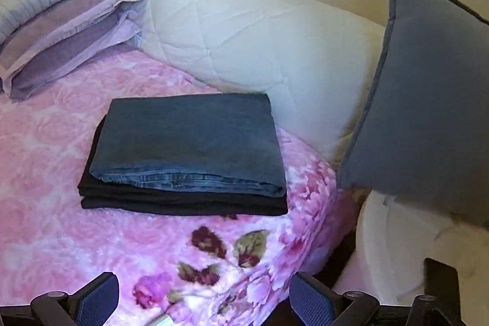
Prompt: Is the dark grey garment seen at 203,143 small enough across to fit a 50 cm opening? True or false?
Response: true

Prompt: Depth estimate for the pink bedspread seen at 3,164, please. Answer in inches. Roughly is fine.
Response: 20 in

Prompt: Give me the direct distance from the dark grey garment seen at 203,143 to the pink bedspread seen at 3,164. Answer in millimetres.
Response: 348 mm

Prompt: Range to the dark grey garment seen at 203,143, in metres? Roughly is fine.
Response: 0.47 m

